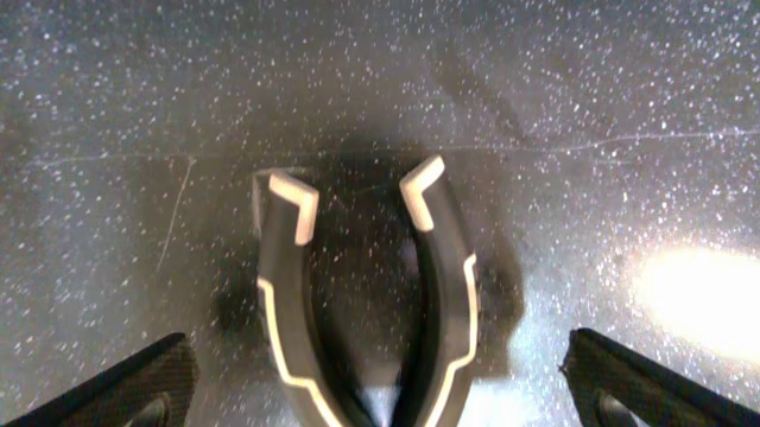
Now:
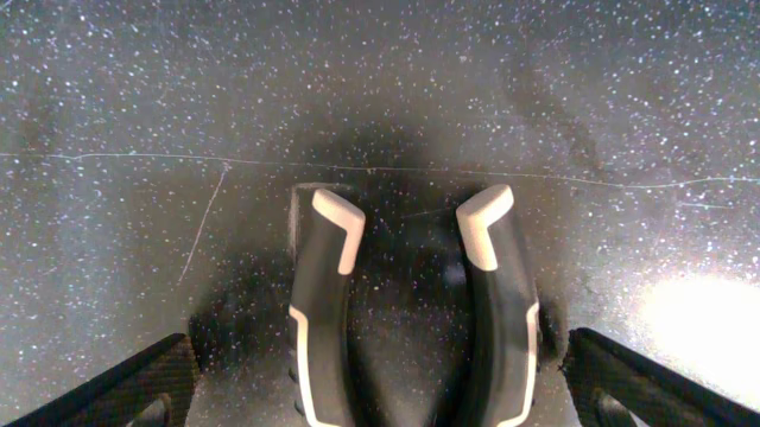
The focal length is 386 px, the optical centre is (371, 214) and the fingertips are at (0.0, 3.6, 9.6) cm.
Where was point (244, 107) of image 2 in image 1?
[202, 106]
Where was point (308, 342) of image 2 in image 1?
[275, 307]
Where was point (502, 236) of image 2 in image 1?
[436, 199]
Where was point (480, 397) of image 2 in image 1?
[433, 345]
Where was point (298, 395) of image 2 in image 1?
[272, 355]
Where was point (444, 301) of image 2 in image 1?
[398, 265]
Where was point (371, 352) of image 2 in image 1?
[337, 316]
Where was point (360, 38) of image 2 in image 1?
[300, 37]
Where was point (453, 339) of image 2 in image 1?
[409, 299]
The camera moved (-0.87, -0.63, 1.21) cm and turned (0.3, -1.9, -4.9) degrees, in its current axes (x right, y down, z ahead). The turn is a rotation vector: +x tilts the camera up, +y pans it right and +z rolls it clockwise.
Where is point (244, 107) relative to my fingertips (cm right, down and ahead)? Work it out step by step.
In image 1: (202, 106)
Lens distortion: small
Without the rotation = (202, 106) rotated by (-0.3, 1.9, 4.9) degrees = (227, 96)
Disparity in x = 227 - 244 = -17 px
Pixels from centre = 227 - 371 = -144 px
Depth = (focal length × move right - pixels from centre × move ahead) / disparity = (386 × (-0.87) - (-144) × 1.21) / (-17) = (-335.82 - (-174.24)) / (-17) = -161.58 / (-17) = 9.5 cm
Right of the camera = (x - centre x) × depth / focal length = (244 - 371) × 9.5 / 386 = -3.1 cm
Down from the camera = (y - centre y) × depth / focal length = (107 - 214) × 9.5 / 386 = -2.6 cm
From the fingertips = (right, down, depth) - fingertips = (-3.1, -2.6, 9.5) - (0.0, 3.6, 9.6) = (-3.1, -6.2, -0.1) cm
Between the fingers? no
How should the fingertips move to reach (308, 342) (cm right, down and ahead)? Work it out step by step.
In image 1: (275, 307)
Lens distortion: small
Without the rotation = (275, 307) rotated by (-0.3, 1.9, 4.9) degrees = (281, 300)
Disparity in y = 300 - 342 = -42 px
Pixels from centre = 300 - 214 = 86 px
Depth = (focal length × move down - pixels from centre × move ahead) / disparity = (386 × (-0.63) - 86 × 1.21) / (-42) = (-243.18 - 104.06) / (-42) = -347.24 / (-42) = 8.3 cm
Right of the camera = (x - centre x) × depth / focal length = (308 - 371) × 8.3 / 386 = -1.4 cm
Down from the camera = (y - centre y) × depth / focal length = (342 - 214) × 8.3 / 386 = 2.8 cm
From the fingertips = (right, down, depth) - fingertips = (-1.4, 2.8, 8.3) - (0.0, 3.6, 9.6) = (-1.4, -0.8, -1.3) cm
Between the fingers? maybe
